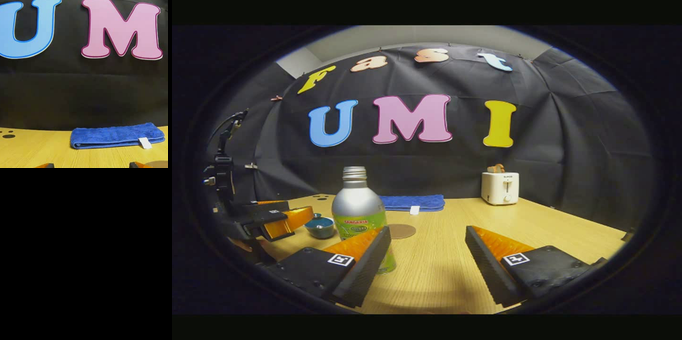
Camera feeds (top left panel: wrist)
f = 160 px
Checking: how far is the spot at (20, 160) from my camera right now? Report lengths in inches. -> around 13.3 in
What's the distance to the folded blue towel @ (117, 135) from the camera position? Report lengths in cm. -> around 51.1 cm
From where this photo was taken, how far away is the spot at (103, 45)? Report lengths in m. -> around 0.610 m
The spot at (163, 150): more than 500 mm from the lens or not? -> no
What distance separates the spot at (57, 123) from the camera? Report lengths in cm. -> around 66.3 cm
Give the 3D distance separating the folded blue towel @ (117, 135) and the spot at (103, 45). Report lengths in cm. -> around 40.7 cm
